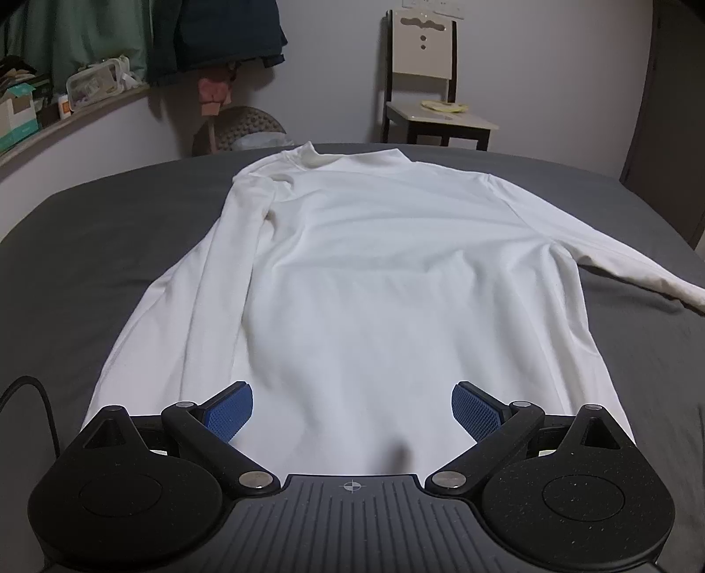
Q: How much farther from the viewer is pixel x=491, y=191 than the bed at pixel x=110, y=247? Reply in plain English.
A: Taking the bed at pixel x=110, y=247 as the reference, pixel x=491, y=191 is farther away by 11.4 cm.
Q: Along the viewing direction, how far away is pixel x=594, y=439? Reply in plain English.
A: The distance from the camera to pixel x=594, y=439 is 7.3 cm.
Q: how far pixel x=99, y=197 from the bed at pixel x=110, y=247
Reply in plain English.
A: The 3D distance between pixel x=99, y=197 and the bed at pixel x=110, y=247 comes to 20.8 cm.
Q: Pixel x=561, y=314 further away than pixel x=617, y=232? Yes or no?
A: no
